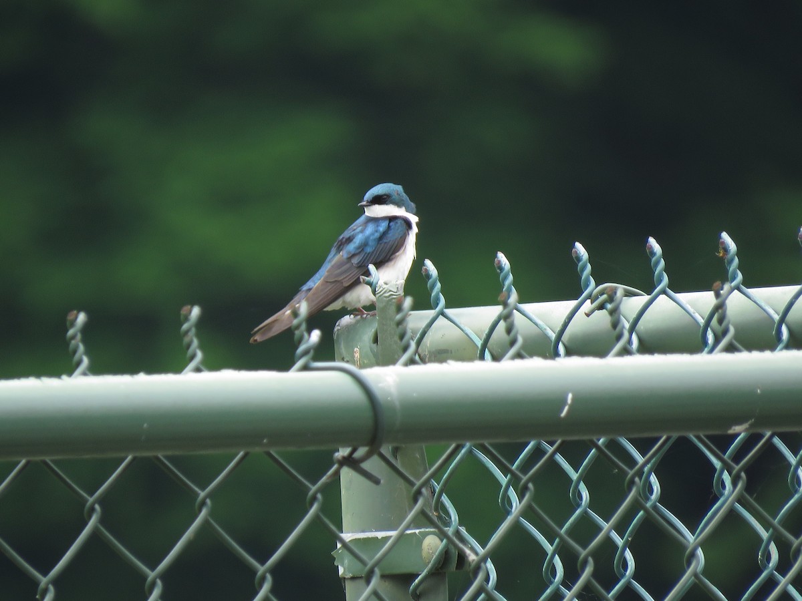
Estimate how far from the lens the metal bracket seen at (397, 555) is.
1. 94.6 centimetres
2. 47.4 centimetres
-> 1
